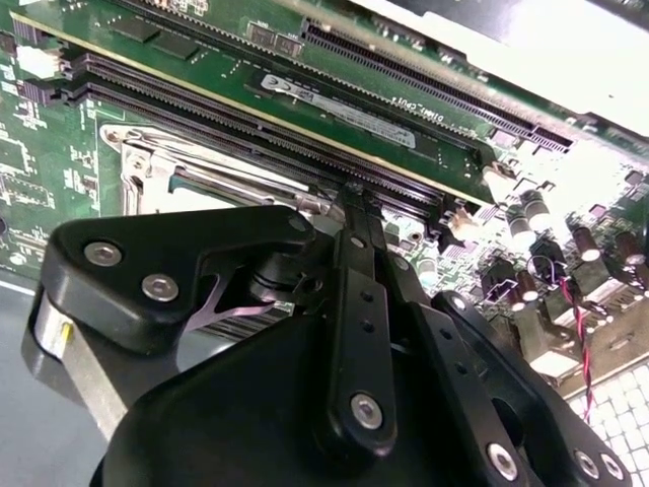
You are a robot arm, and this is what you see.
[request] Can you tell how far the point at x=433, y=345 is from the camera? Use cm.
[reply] 8.5 cm
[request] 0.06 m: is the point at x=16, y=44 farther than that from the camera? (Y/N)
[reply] Y
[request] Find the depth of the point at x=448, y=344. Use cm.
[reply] 8.8 cm
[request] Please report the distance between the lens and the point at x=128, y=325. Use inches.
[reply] 2.7 in
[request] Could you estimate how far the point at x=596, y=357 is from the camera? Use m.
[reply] 0.161 m
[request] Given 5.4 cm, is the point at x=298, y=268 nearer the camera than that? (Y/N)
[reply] N
